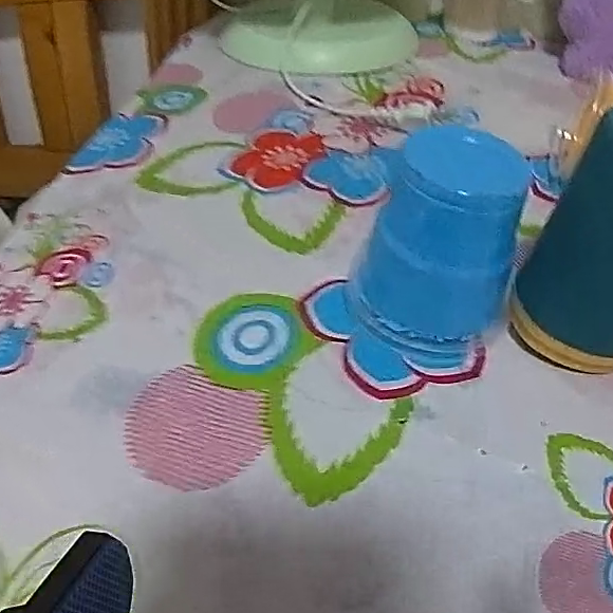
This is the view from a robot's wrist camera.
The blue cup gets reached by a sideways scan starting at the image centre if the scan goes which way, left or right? right
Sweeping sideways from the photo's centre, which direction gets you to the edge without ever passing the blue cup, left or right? left
